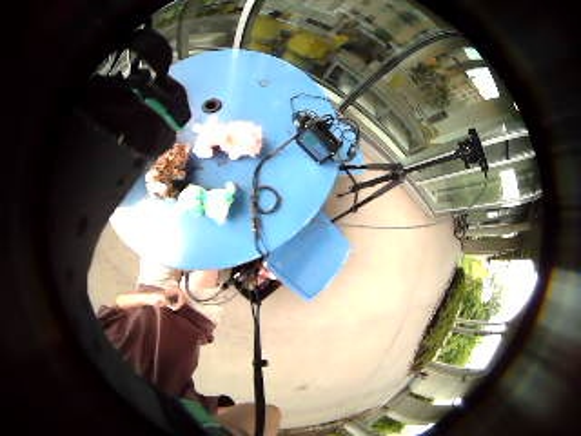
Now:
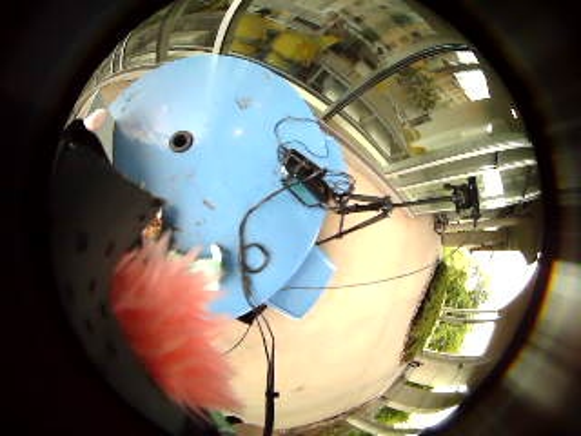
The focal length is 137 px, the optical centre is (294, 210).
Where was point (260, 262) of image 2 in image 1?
[272, 204]
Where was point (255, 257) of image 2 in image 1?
[267, 199]
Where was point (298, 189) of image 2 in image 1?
[310, 144]
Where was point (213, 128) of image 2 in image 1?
[239, 98]
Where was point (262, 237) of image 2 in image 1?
[275, 184]
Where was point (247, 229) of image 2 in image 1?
[262, 173]
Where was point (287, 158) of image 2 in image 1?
[301, 120]
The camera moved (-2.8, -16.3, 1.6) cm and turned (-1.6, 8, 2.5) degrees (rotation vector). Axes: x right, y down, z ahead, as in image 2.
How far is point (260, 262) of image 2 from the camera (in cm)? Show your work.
In image 1: (272, 204)
Lens distortion: small
Without the rotation = (272, 204) rotated by (1.6, -8, -2.5) degrees = (251, 201)
Shift in y = 201 - 262 = -61 px
Pixels from centre = 201 - 210 = -9 px
Depth = (focal length * move down - pixels from centre * move ahead) / shift = (137 * (-16.3) - (-9) * 1.6) / (-61) = (-2233.1 - (-14.4)) / (-61) = -2218.7 / (-61) = 36.4 cm
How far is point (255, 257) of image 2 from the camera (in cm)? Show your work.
In image 1: (267, 199)
Lens distortion: small
Without the rotation = (267, 199) rotated by (1.6, -8, -2.5) degrees = (246, 196)
Shift in y = 196 - 257 = -61 px
Pixels from centre = 196 - 210 = -14 px
Depth = (focal length * move down - pixels from centre * move ahead) / shift = (137 * (-16.3) - (-14) * 1.6) / (-61) = (-2233.1 - (-22.4)) / (-61) = -2210.7 / (-61) = 36.2 cm
